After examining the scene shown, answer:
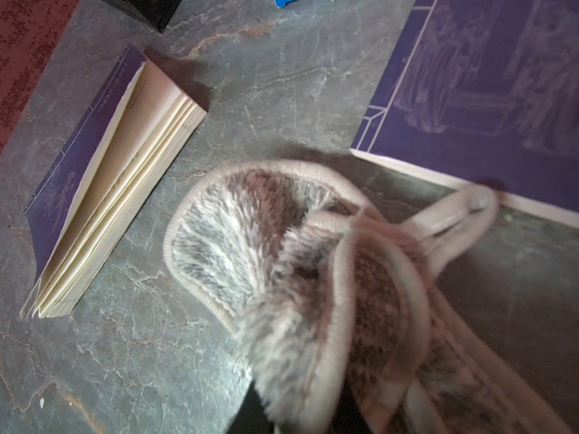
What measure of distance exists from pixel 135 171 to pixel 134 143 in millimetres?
18

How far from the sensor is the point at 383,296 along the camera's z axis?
0.077 metres

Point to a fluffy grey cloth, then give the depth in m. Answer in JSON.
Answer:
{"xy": [257, 241], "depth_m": 0.094}

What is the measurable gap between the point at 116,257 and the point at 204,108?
12.6 cm

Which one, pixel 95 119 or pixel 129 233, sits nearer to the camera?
pixel 129 233

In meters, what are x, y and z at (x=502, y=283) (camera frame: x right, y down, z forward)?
(0.079, 0.023, 0.086)

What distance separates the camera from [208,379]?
0.135 m

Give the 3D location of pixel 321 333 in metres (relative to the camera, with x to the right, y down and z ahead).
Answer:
(0.009, 0.029, 0.064)

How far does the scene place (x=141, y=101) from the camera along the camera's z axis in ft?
0.570

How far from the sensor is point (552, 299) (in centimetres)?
8.0

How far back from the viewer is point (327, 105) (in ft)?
0.447

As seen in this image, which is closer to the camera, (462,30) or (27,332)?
(462,30)

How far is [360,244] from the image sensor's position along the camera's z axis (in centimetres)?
8.1

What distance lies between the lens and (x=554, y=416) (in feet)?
0.222

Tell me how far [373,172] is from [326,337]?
0.079 meters

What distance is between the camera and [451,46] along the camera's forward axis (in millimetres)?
103

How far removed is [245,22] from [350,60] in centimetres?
10.0

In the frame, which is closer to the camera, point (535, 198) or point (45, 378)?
point (535, 198)
